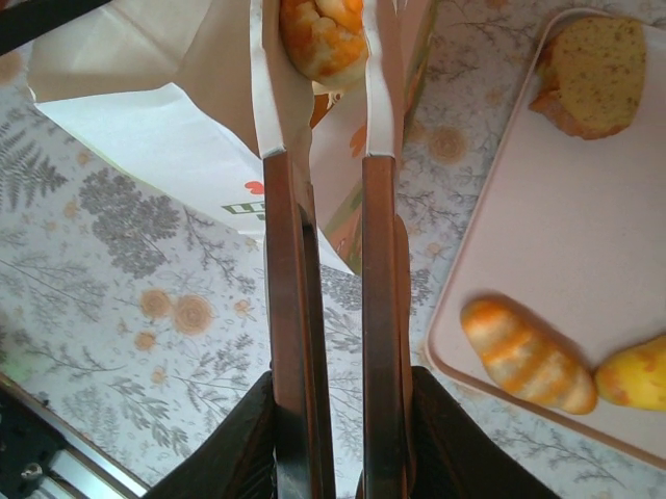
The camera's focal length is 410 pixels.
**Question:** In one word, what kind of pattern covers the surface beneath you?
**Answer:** Floral

**Question:** the striped roll @ (526,355) how wide
I need it in cm.
**Answer:** 6 cm

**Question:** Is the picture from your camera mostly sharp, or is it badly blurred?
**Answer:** Mostly sharp

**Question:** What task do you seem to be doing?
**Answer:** Moving bread between a bag and a tray

**Question:** Measure longest side of the striped roll @ (526,355). I need it in cm.
**Answer:** 13 cm

